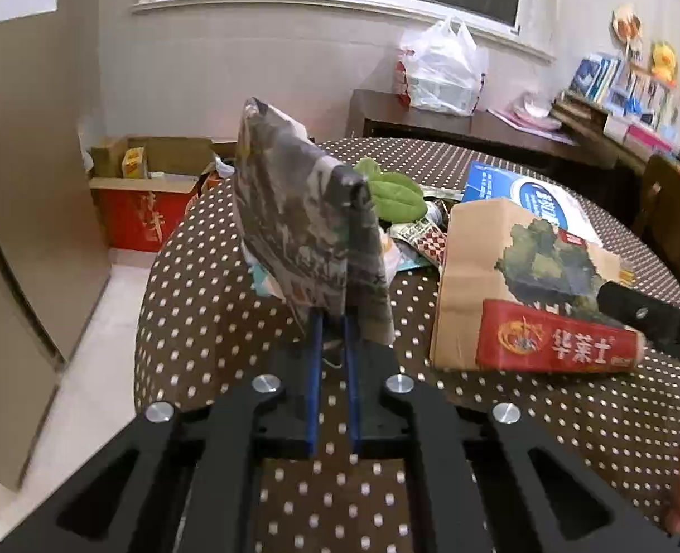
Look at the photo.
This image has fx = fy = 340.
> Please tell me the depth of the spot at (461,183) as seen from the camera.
37.4 centimeters
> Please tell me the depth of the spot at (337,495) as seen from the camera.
12.2 centimeters
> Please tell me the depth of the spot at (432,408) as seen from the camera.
7.2 centimeters
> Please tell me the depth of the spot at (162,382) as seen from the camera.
15.0 centimeters
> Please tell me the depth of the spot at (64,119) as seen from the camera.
62.9 centimeters
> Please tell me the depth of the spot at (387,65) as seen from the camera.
98.4 centimeters
